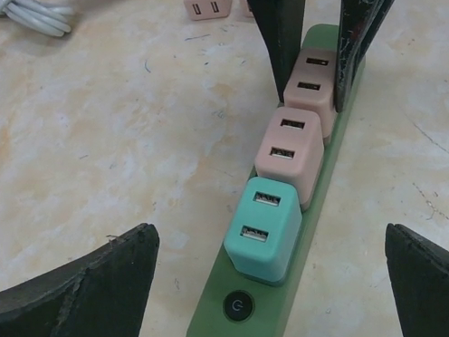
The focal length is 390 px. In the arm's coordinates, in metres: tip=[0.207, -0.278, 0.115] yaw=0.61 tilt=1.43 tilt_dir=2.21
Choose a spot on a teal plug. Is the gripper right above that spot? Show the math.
Teal plug: pixel (262, 234)
Where the gripper would land: (286, 266)
Offset right in the image: about -0.009 m
Offset up in the image: about 0.013 m
Image right, in the arm's axes = (cos(yaw), sin(yaw)) = (cos(0.61), sin(0.61)) = (0.820, 0.573)
Image up, in the arm's axes = (-sin(yaw), cos(yaw)) = (-0.573, 0.820)
Move = offset right * image right + offset up * image up = -0.009 * (0.820, 0.573) + 0.013 * (-0.573, 0.820) = (-0.015, 0.006) m
Target = tip + move = (0.207, -0.278) + (-0.015, 0.006) = (0.192, -0.272) m
Distance to move = sqrt((-0.015)^2 + 0.006^2) = 0.016 m
Lined up (within 0.02 m)? 0.016 < 0.02, so yes
